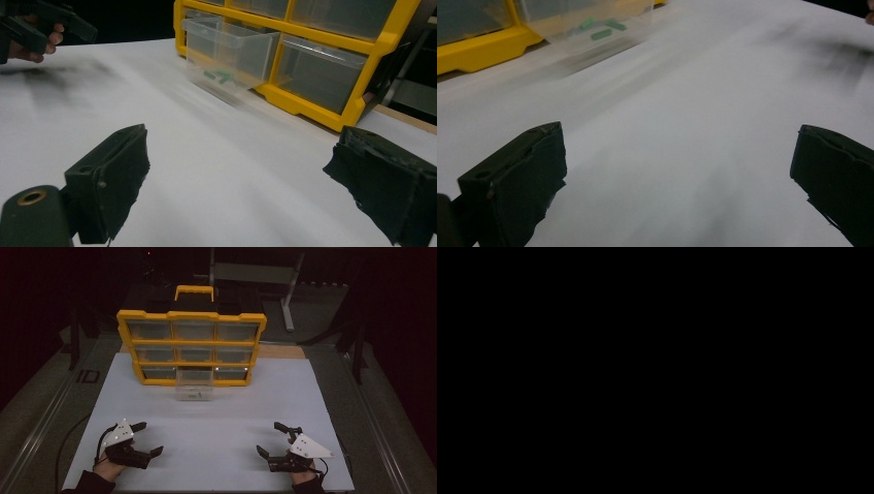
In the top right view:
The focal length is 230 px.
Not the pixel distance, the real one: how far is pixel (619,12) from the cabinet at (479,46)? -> 133 millimetres
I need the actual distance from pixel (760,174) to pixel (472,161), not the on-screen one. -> 201 millimetres
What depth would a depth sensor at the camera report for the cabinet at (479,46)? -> 210 millimetres
